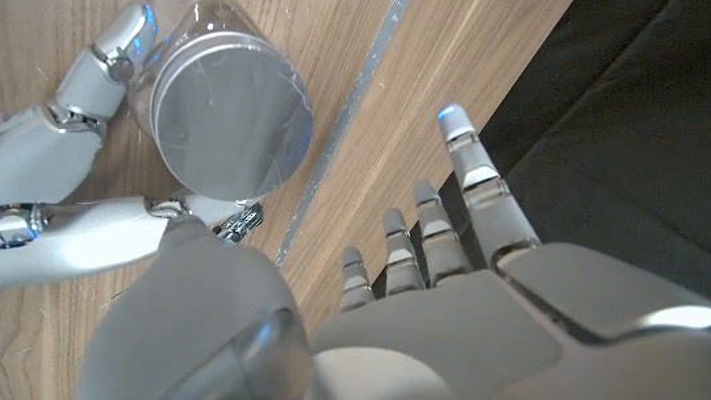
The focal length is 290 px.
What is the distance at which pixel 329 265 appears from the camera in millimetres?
456

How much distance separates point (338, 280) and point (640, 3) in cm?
54.7

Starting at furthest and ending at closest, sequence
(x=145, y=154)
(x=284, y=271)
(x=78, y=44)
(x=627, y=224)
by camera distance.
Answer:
(x=284, y=271) > (x=627, y=224) > (x=145, y=154) > (x=78, y=44)

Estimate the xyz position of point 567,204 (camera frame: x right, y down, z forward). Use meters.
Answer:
(0.253, 0.007, 0.364)

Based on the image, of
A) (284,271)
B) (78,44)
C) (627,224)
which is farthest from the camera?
(284,271)

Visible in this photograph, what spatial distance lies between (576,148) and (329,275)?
1.208 ft

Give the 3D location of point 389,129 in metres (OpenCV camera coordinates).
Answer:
(0.041, -0.077, 0.367)

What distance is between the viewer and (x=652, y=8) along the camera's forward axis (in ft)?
1.393

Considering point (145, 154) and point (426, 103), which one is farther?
point (426, 103)

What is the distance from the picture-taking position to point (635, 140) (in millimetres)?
335

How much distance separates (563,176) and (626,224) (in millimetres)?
78

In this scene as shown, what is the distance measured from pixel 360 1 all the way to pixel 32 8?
0.746 ft

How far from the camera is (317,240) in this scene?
0.412 m

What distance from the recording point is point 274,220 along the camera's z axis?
1.166 ft

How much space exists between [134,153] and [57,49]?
7.7 centimetres

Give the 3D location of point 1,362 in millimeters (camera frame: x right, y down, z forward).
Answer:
(-377, 159, 279)

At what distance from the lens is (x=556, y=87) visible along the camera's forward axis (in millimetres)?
440

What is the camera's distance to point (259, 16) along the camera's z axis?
24.0 centimetres

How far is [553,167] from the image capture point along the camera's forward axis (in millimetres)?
382

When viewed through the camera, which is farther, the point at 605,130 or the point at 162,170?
the point at 605,130

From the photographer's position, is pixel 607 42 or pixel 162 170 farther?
pixel 607 42

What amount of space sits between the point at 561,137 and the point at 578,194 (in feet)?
0.237

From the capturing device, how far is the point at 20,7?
171 mm
